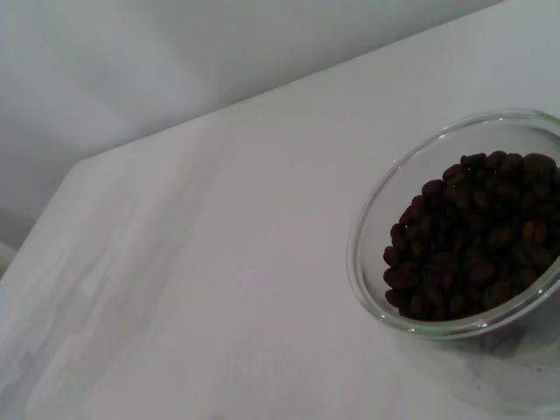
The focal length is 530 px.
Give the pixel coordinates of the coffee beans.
(473, 236)
